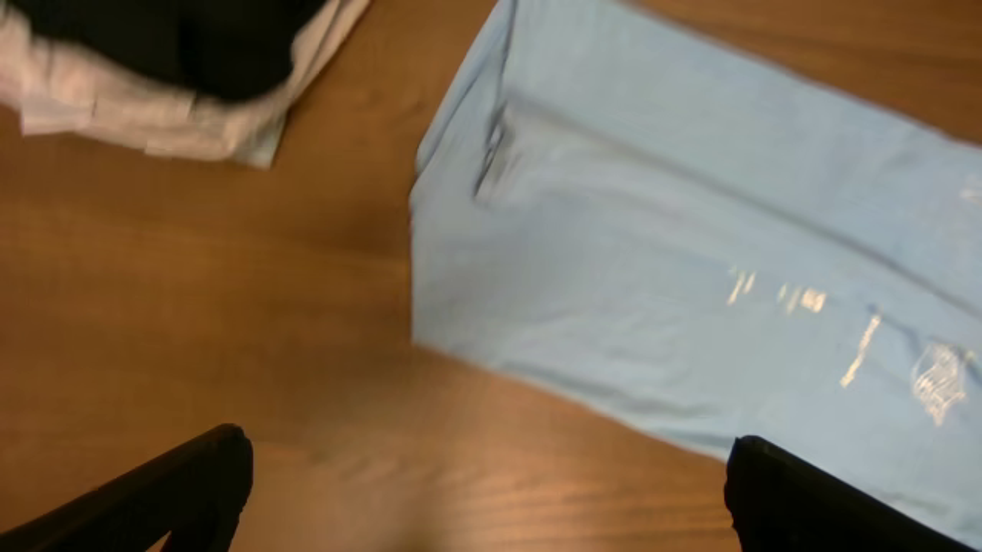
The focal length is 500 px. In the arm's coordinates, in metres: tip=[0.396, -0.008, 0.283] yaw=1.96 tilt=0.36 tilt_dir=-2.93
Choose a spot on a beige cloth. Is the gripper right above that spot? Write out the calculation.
Beige cloth: pixel (72, 92)
Where the gripper would land: (465, 282)
Error right in the image ~ -0.230 m
Error up in the image ~ 0.118 m
Image right, in the arm's axes = (cos(yaw), sin(yaw)) = (cos(1.96), sin(1.96)) = (-0.379, 0.925)
Image up, in the arm's axes = (-sin(yaw), cos(yaw)) = (-0.925, -0.379)
Move = error right * image right + error up * image up = -0.230 * (-0.379, 0.925) + 0.118 * (-0.925, -0.379) = (-0.022, -0.257) m
Target = tip + move = (0.396, -0.008) + (-0.022, -0.257) = (0.374, -0.265) m
Length of the move = sqrt((-0.022)**2 + (-0.257)**2) = 0.258 m
Lined up (within 0.02 m)? 0.258 >= 0.02, so no
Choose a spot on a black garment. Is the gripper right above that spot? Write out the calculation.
Black garment: pixel (206, 45)
Where the gripper would land: (465, 282)
Error right in the image ~ -0.126 m
Error up in the image ~ 0.127 m
Image right, in the arm's axes = (cos(yaw), sin(yaw)) = (cos(1.96), sin(1.96)) = (-0.379, 0.925)
Image up, in the arm's axes = (-sin(yaw), cos(yaw)) = (-0.925, -0.379)
Move = error right * image right + error up * image up = -0.126 * (-0.379, 0.925) + 0.127 * (-0.925, -0.379) = (-0.070, -0.165) m
Target = tip + move = (0.396, -0.008) + (-0.070, -0.165) = (0.326, -0.173) m
Length of the move = sqrt((-0.070)**2 + (-0.165)**2) = 0.179 m
Lined up (within 0.02 m)? 0.179 >= 0.02, so no
